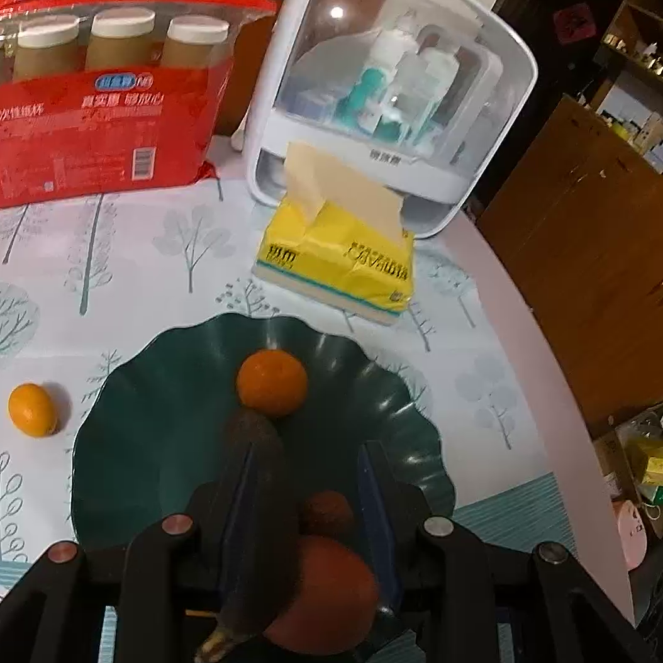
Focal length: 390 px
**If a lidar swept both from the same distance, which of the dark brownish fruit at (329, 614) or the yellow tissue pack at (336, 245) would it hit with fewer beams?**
the dark brownish fruit

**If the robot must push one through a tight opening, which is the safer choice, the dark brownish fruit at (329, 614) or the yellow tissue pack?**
the dark brownish fruit

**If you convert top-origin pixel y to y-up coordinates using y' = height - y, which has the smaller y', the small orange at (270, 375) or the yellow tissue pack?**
the small orange

